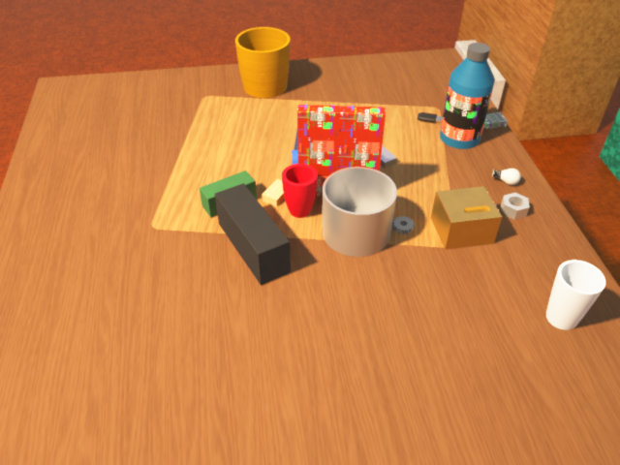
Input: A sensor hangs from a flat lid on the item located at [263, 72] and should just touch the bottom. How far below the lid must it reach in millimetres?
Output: 84 millimetres
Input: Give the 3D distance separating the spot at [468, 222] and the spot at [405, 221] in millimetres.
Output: 87 millimetres
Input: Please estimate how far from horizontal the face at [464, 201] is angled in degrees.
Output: 0°
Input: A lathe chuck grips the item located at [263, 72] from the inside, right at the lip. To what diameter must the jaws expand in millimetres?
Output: 81 millimetres
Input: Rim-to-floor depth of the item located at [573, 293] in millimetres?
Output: 63 millimetres
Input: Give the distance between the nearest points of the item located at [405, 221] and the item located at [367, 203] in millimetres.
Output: 4 millimetres
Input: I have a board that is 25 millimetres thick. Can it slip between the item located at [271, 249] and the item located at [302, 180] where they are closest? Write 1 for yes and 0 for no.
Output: 1
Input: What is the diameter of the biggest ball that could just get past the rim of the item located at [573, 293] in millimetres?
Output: 42 millimetres
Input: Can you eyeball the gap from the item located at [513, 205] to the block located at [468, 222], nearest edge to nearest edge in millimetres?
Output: 32 millimetres
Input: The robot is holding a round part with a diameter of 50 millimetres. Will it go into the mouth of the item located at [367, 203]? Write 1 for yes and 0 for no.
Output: 1
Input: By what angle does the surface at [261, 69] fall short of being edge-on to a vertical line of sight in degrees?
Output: 4°
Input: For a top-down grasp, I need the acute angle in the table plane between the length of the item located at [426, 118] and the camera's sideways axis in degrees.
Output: 16°
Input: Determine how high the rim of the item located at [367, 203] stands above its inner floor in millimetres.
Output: 65 millimetres
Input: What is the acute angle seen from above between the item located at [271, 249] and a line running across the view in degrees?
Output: 60°
